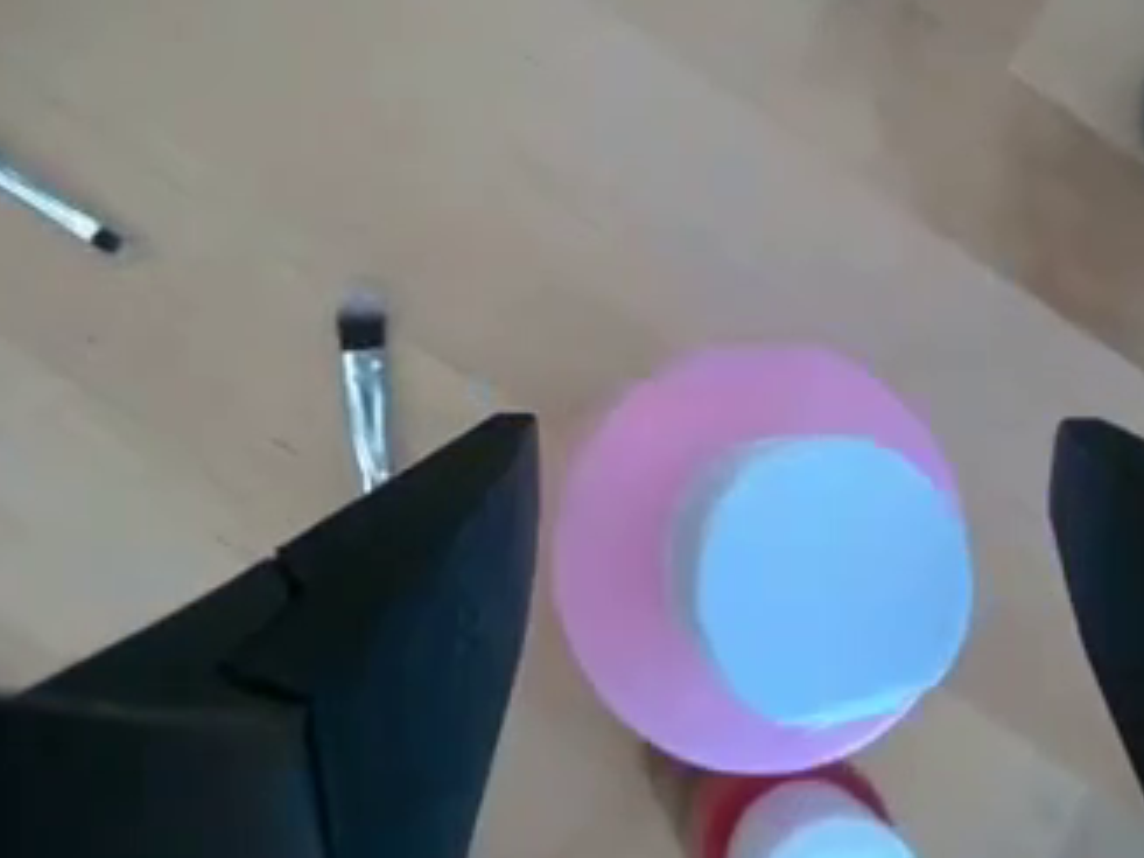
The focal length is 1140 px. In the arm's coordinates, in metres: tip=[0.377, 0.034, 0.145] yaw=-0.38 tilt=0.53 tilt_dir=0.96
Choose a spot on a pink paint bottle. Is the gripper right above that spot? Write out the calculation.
Pink paint bottle: pixel (778, 555)
Going straight down, the gripper lands at: (811, 465)
Offset right in the picture ≈ -0.004 m
Offset up in the picture ≈ -0.008 m
Picture right, in the arm's axes = (cos(yaw), sin(yaw)) = (cos(-0.38), sin(-0.38)) = (0.929, -0.371)
Picture up, in the arm's axes = (-sin(yaw), cos(yaw)) = (0.371, 0.929)
Move = offset right × picture right + offset up × picture up = -0.004 × (0.929, -0.371) + (-0.008) × (0.371, 0.929) = (-0.007, -0.006) m
Target = tip + move = (0.377, 0.034) + (-0.007, -0.006) = (0.370, 0.028) m
Length of the move = √((-0.007)² + (-0.006)²) = 0.009 m
Lined up (within 0.02 m)? 0.009 < 0.02, so yes
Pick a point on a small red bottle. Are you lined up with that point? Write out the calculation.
Small red bottle: pixel (799, 856)
Going straight down, the gripper lands at: (811, 465)
Offset right in the picture ≈ 0.012 m
Offset up in the picture ≈ -0.057 m
Picture right, in the arm's axes = (cos(yaw), sin(yaw)) = (cos(-0.38), sin(-0.38)) = (0.929, -0.371)
Picture up, in the arm's axes = (-sin(yaw), cos(yaw)) = (0.371, 0.929)
Move = offset right × picture right + offset up × picture up = 0.012 × (0.929, -0.371) + (-0.057) × (0.371, 0.929) = (-0.010, -0.057) m
Target = tip + move = (0.377, 0.034) + (-0.010, -0.057) = (0.367, -0.023) m
Length of the move = √((-0.010)² + (-0.057)²) = 0.058 m
Lined up (within 0.02 m)? 0.058 ≥ 0.02, so no
